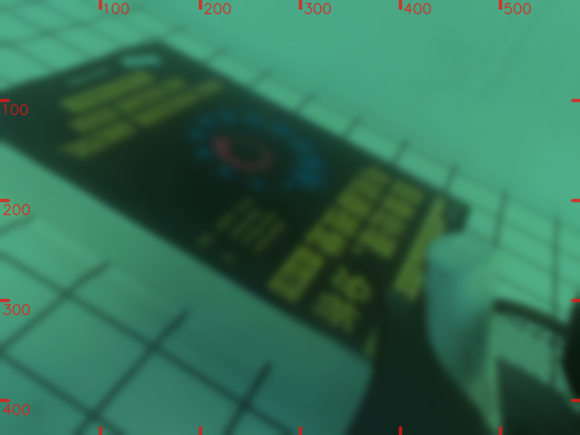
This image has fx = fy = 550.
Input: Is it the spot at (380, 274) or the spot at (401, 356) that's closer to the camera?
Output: the spot at (401, 356)
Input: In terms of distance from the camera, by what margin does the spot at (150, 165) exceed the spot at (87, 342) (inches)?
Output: about 2.3 inches
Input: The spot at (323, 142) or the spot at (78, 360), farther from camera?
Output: the spot at (323, 142)
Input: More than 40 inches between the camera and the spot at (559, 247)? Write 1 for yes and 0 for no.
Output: 0
